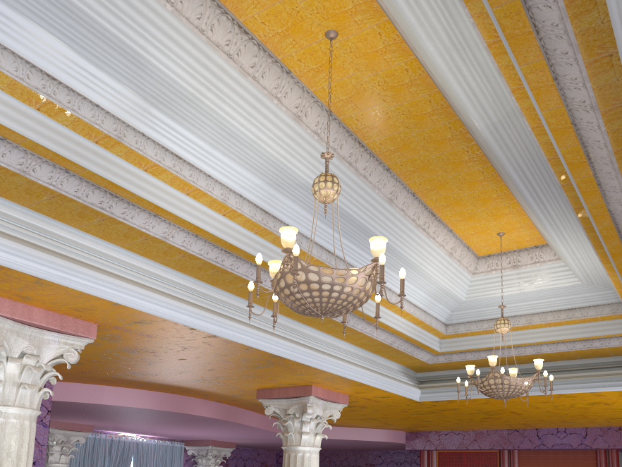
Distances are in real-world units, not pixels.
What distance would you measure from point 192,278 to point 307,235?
124 centimetres

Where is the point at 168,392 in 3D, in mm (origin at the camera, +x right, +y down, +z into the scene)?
(-2365, 2583, 9699)

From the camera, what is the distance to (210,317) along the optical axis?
19.2 ft

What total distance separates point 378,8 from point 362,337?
458cm

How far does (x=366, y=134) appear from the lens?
5.87m

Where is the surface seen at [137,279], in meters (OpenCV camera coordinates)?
(-1.52, 0.39, 5.36)

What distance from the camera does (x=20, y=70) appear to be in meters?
3.99

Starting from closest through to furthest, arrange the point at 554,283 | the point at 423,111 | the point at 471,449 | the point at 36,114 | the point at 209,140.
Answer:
1. the point at 36,114
2. the point at 209,140
3. the point at 423,111
4. the point at 554,283
5. the point at 471,449

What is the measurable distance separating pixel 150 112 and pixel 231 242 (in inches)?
53.3

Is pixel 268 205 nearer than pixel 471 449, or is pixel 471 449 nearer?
pixel 268 205

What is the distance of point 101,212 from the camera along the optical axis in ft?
15.8

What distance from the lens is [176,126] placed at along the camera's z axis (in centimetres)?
486

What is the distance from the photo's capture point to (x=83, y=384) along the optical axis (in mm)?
9122

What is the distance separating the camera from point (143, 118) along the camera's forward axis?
184 inches

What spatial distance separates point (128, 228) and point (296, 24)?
2.00 metres

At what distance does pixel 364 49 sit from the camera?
16.0 feet

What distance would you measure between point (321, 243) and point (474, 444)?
9214 millimetres

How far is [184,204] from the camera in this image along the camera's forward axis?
5146 mm

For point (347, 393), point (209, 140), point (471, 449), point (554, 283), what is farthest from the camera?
point (471, 449)

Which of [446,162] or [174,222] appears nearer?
[174,222]

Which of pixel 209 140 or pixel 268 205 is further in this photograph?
pixel 268 205

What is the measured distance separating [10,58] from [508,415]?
990cm

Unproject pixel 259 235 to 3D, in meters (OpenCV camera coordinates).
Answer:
(-0.48, 0.03, 5.86)
